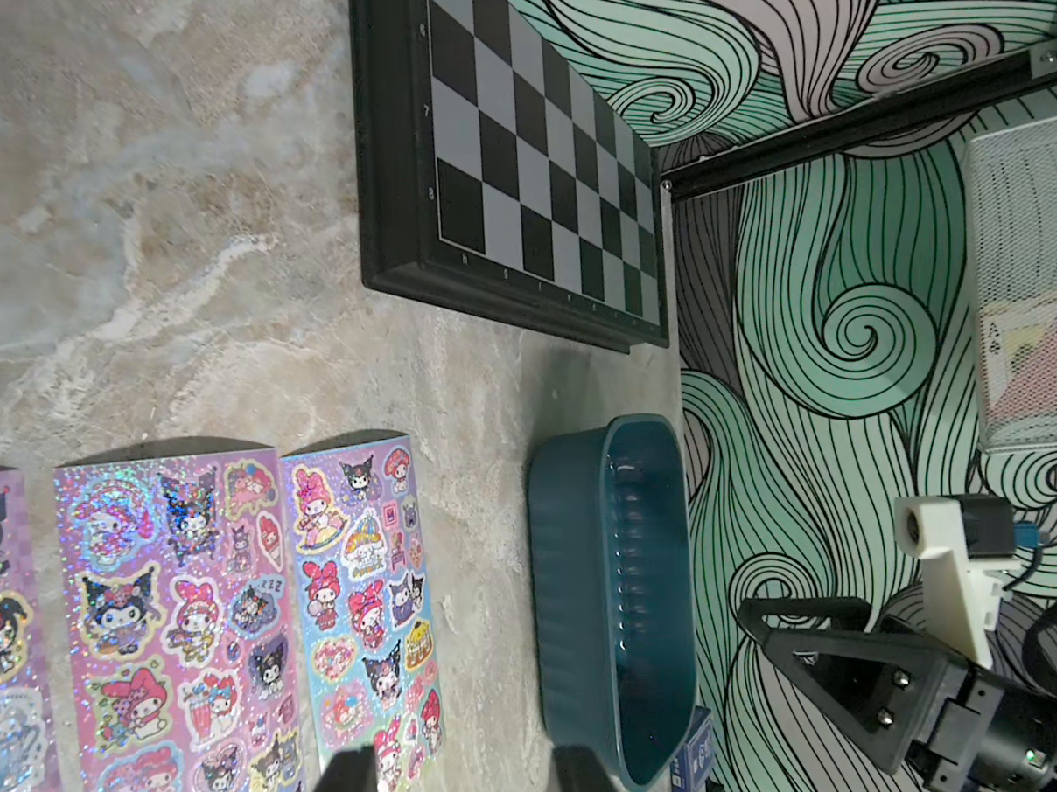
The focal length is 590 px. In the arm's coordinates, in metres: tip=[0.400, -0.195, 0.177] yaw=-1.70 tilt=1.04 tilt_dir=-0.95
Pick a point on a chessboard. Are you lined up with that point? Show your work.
Chessboard: at (507, 173)
Spot straight below the gripper: (75, 648)
Gap right in the picture ≈ 0.194 m
Gap up in the picture ≈ 0.241 m
Picture right, in the arm's axes = (cos(yaw), sin(yaw)) = (cos(-1.70), sin(-1.70)) = (-0.129, -0.992)
Picture up, in the arm's axes = (-sin(yaw), cos(yaw)) = (0.992, -0.129)
Move = gap right × picture right + gap up × picture up = 0.194 × (-0.129, -0.992) + 0.241 × (0.992, -0.129) = (0.214, -0.224) m
Goal = tip + move = (0.400, -0.195) + (0.214, -0.224) = (0.614, -0.419) m
Distance to move = √(0.214² + (-0.224)²) = 0.310 m
Lined up (within 0.02 m)? 0.310 ≥ 0.02, so no
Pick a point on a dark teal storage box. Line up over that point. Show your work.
Dark teal storage box: at (589, 654)
Spot straight below the gripper: (75, 648)
Gap right in the picture ≈ 0.272 m
Gap up in the picture ≈ -0.033 m
Picture right, in the arm's axes = (cos(yaw), sin(yaw)) = (cos(-1.70), sin(-1.70)) = (-0.129, -0.992)
Picture up, in the arm's axes = (-sin(yaw), cos(yaw)) = (0.992, -0.129)
Move = gap right × picture right + gap up × picture up = 0.272 × (-0.129, -0.992) + (-0.033) × (0.992, -0.129) = (-0.068, -0.266) m
Goal = tip + move = (0.400, -0.195) + (-0.068, -0.266) = (0.332, -0.461) m
Distance to move = √((-0.068)² + (-0.266)²) = 0.275 m
Lined up to begin with (within 0.02 m)? 0.275 ≥ 0.02, so no
